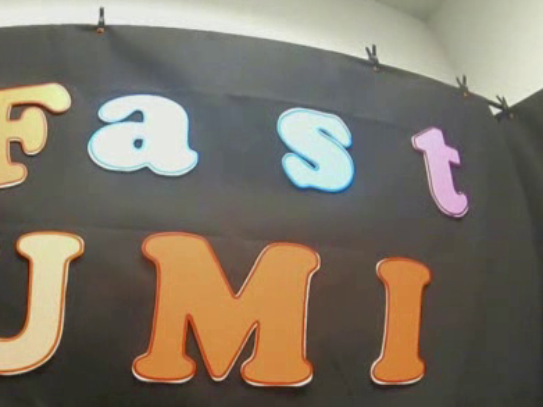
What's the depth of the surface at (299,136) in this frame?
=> Approximately 103.1 cm
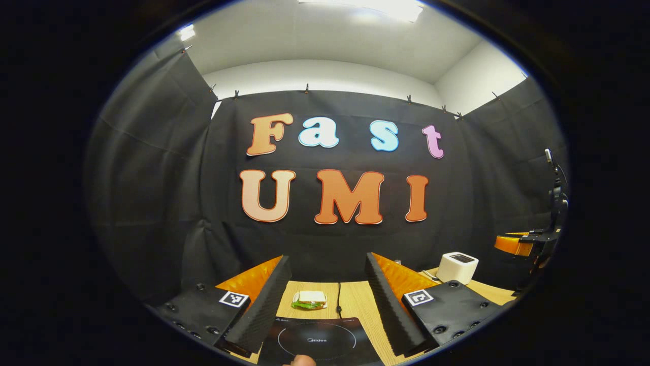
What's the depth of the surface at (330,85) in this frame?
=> Approximately 115.0 cm
